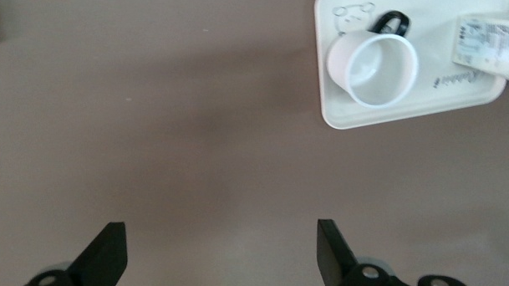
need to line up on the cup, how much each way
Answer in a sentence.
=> The alignment correction needed for the cup in the gripper frame is 8.0 inches right and 3.8 inches up.
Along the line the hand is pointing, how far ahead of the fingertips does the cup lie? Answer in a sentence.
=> The cup lies ahead of the gripper tips, along the gripper axis, by 13.1 inches.
